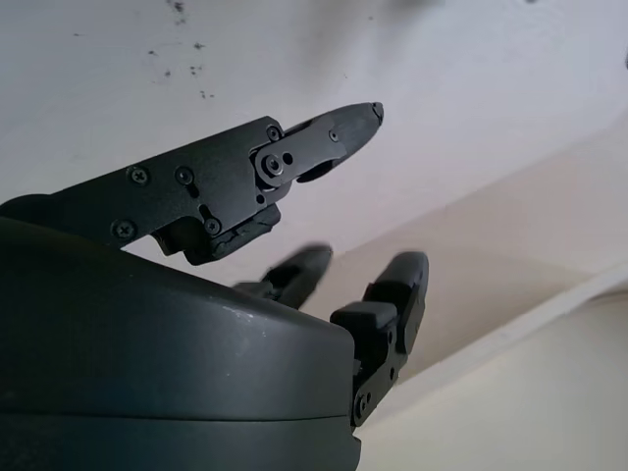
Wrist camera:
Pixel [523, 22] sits 40.1 centimetres from the camera.
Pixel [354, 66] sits 35.1 centimetres from the camera.
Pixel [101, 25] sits 23.2 centimetres from the camera.
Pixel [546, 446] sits 74.4 centimetres from the camera.
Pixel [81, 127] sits 28.1 centimetres from the camera.
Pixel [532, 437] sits 75.4 centimetres from the camera.
